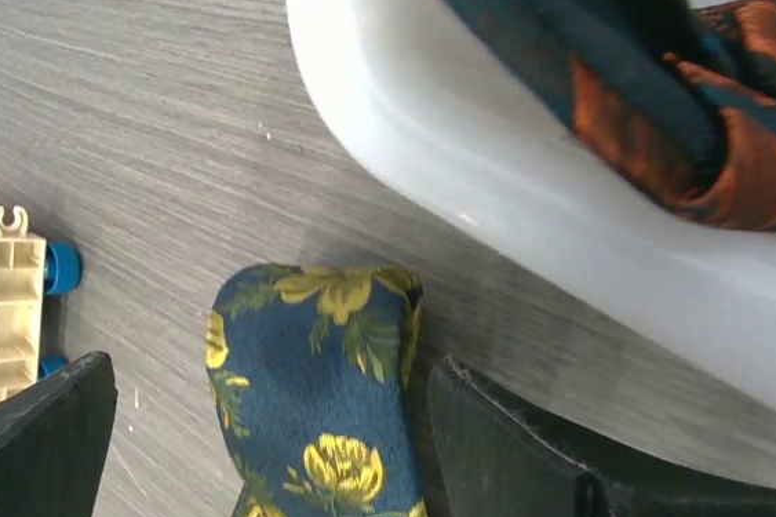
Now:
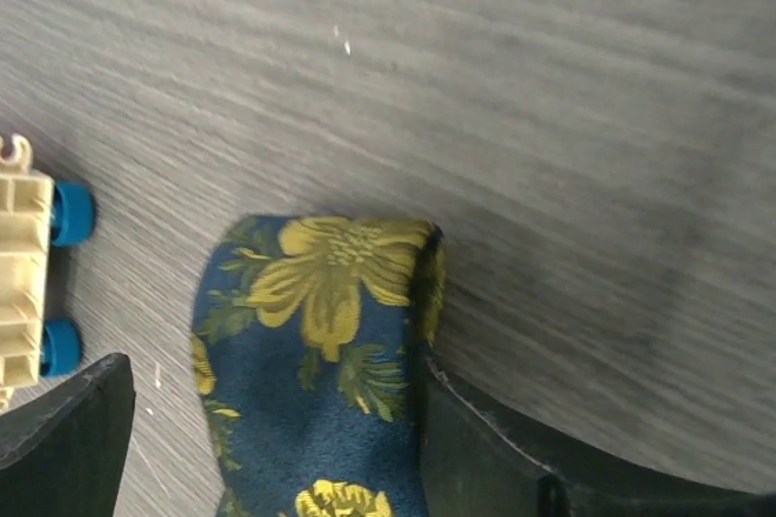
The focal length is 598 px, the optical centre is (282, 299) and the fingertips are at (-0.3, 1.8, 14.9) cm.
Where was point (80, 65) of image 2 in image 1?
[66, 148]
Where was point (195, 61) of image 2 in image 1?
[157, 145]
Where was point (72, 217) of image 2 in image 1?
[62, 270]
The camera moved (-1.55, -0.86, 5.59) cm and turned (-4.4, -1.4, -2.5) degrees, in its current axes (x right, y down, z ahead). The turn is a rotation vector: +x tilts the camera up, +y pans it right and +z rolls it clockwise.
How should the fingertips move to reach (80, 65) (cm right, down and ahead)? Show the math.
Match in image 1: (66, 148)
Lens distortion: small
With the camera's turn undone = (66, 148) rotated by (4.4, 1.4, 2.5) degrees = (85, 90)
Parallax in y = 90 − 65 = 25 px
Pixels from centre = 90 − 299 = -209 px
Depth = (focal length × move down − pixels from centre × move ahead) ÷ parallax = (598 × (-0.86) − (-209) × 5.59) ÷ 25 = (-514.28 − (-1168.31)) ÷ 25 = 654.03 ÷ 25 = 26.2 cm
Right of the camera ≈ -8.9 cm
Down from the camera ≈ -10.4 cm
From the fingertips = (right, down, depth) − fingertips = (-8.9, -10.4, 26.2) − (-0.3, 1.8, 14.9) = (-8.6, -12.2, 11.3) cm
Would the fingertips close on that exact spot? no
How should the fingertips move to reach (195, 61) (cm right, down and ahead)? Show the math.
Match in image 1: (157, 145)
Lens distortion: small
With the camera's turn undone = (157, 145) rotated by (4.4, 1.4, 2.5) degrees = (177, 91)
Parallax in y = 91 − 61 = 30 px
Pixels from centre = 91 − 299 = -208 px
Depth = (focal length × move down − pixels from centre × move ahead) ÷ parallax = (598 × (-0.86) − (-208) × 5.59) ÷ 30 = (-514.28 − (-1162.72)) ÷ 30 = 648.44 ÷ 30 = 21.6 cm
Right of the camera = (x − centre x) × depth ÷ focal length = (195 − 282) × 21.6 ÷ 598 = -3.1 cm
Down from the camera = (y − centre y) × depth ÷ focal length = (61 − 299) × 21.6 ÷ 598 = -8.6 cm
From the fingertips = (right, down, depth) − fingertips = (-3.1, -8.6, 21.6) − (-0.3, 1.8, 14.9) = (-2.8, -10.4, 6.7) cm
Would the fingertips close on that exact spot? no
